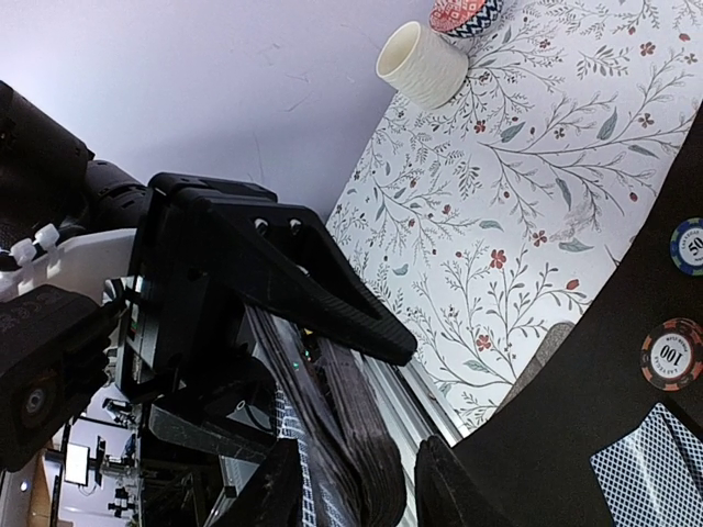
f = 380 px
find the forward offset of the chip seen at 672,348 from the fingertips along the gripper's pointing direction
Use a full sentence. The fingertips would draw level with the chip seen at 672,348 after a forward move of 5.7 cm.
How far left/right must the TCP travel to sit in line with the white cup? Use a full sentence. Taken left-right from the claw, the white cup is located 8.2 cm right.
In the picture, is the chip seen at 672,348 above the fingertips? Yes.
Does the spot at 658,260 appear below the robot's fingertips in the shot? No.
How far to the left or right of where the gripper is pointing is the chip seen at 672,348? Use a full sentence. Lining my fingers up with the chip seen at 672,348 takes a sideways move of 18.1 cm right.
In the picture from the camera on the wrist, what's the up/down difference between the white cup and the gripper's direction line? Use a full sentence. According to the wrist camera, the white cup sits relative to the claw's center line at 12.9 cm up.
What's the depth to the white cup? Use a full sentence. The white cup has a depth from the camera of 40.4 cm.
